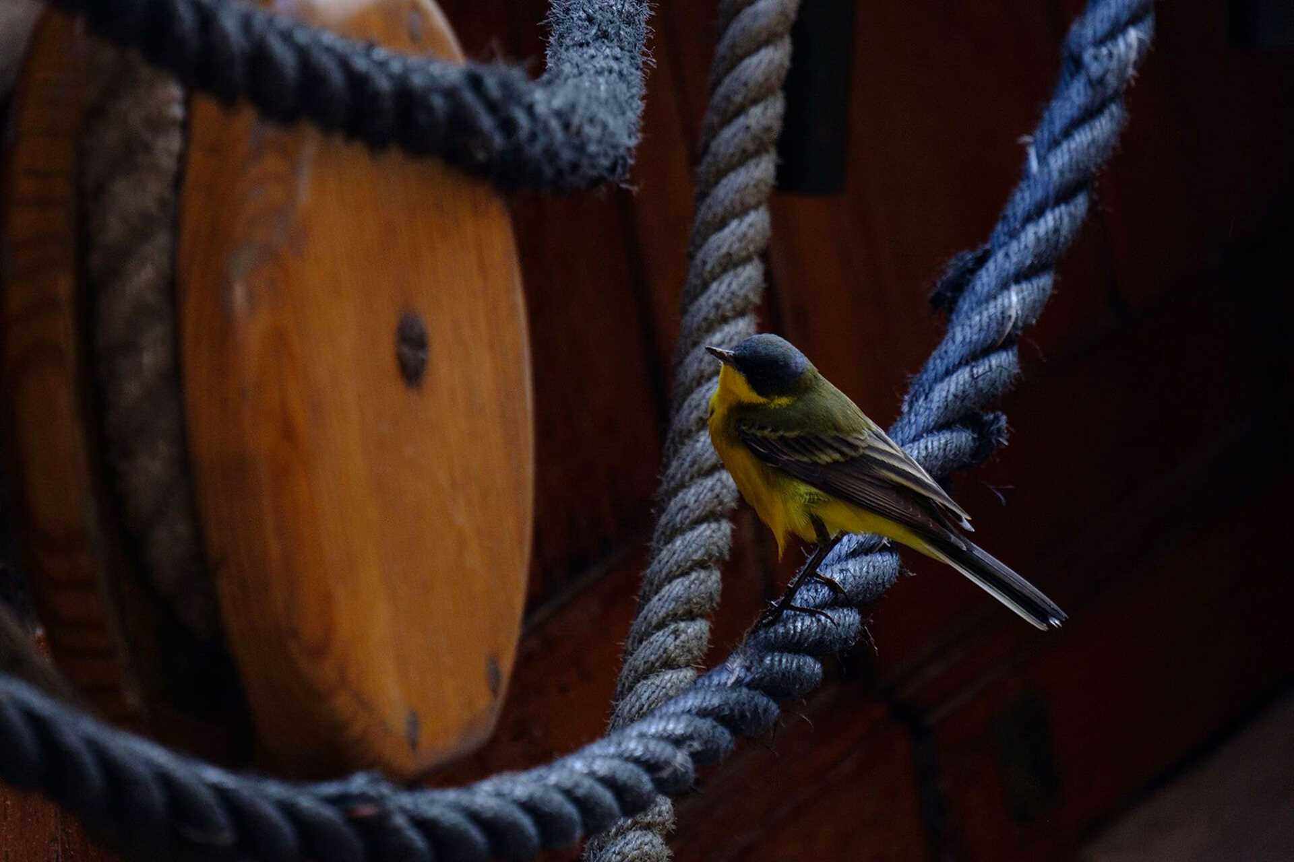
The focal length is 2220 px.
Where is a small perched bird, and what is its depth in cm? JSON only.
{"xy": [839, 472], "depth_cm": 73.3}
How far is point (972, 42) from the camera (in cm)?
95.8
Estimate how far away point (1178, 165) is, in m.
1.050
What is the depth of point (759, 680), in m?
0.610
